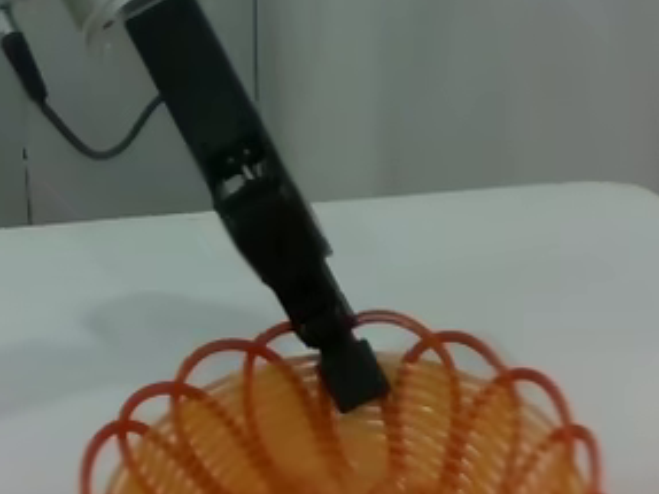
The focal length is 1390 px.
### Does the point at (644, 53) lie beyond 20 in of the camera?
yes

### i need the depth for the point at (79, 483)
That's 50.3 cm.

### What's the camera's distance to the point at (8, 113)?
Roughly 151.2 cm from the viewpoint.

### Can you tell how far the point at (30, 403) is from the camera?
55.6 cm from the camera.

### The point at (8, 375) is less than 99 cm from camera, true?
yes

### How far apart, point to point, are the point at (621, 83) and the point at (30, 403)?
Roughly 49.0 cm in a straight line.

